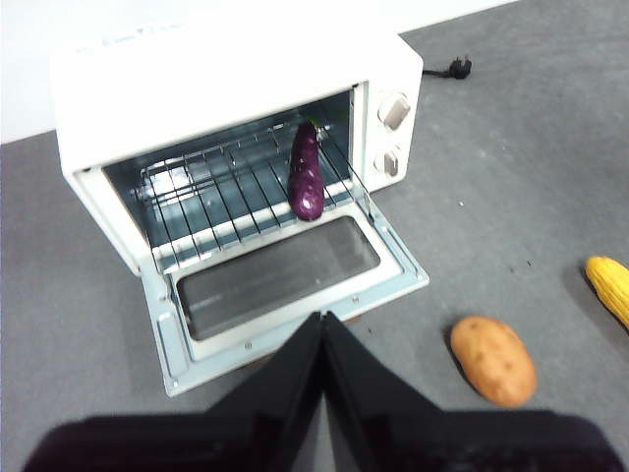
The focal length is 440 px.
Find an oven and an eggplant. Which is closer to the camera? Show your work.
Oven: pixel (175, 137), depth ≈ 40.6 cm
Eggplant: pixel (307, 199), depth ≈ 48.5 cm
Compare the depths: 40.6 < 48.5
Closer: oven
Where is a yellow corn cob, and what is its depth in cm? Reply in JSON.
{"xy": [607, 274], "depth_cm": 49.6}
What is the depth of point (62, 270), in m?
0.572
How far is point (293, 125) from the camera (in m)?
0.644
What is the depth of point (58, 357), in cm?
50.2
